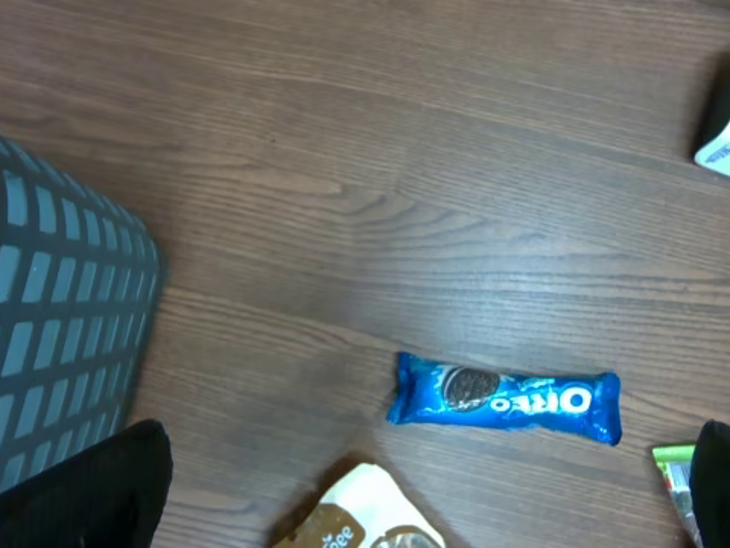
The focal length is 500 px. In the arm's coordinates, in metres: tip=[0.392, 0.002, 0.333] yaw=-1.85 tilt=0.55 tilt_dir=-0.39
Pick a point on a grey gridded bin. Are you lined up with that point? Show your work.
Grey gridded bin: pixel (47, 258)
Going straight down, the gripper lands at: (394, 347)
Offset right in the picture ≈ -0.172 m
Offset up in the picture ≈ 0.052 m
Picture right, in the arm's axes = (cos(yaw), sin(yaw)) = (cos(-1.85), sin(-1.85)) = (-0.276, -0.961)
Picture up, in the arm's axes = (-sin(yaw), cos(yaw)) = (0.961, -0.276)
Move = offset right × picture right + offset up × picture up = -0.172 × (-0.276, -0.961) + 0.052 × (0.961, -0.276) = (0.097, 0.151) m
Target = tip + move = (0.392, 0.002) + (0.097, 0.151) = (0.489, 0.153) m
Length of the move = √(0.097² + 0.151²) = 0.179 m
Lined up (within 0.02 m)? 0.179 ≥ 0.02, so no
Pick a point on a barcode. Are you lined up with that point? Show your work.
Barcode: pixel (680, 469)
Going straight down, the gripper lands at: (394, 347)
Offset right in the picture ≈ 0.048 m
Offset up in the picture ≈ -0.002 m
Picture right, in the arm's axes = (cos(yaw), sin(yaw)) = (cos(-1.85), sin(-1.85)) = (-0.276, -0.961)
Picture up, in the arm's axes = (-sin(yaw), cos(yaw)) = (0.961, -0.276)
Move = offset right × picture right + offset up × picture up = 0.048 × (-0.276, -0.961) + (-0.002) × (0.961, -0.276) = (-0.015, -0.046) m
Target = tip + move = (0.392, 0.002) + (-0.015, -0.046) = (0.377, -0.044) m
Length of the move = √((-0.015)² + (-0.046)²) = 0.048 m
Lined up (within 0.02 m)? 0.048 ≥ 0.02, so no
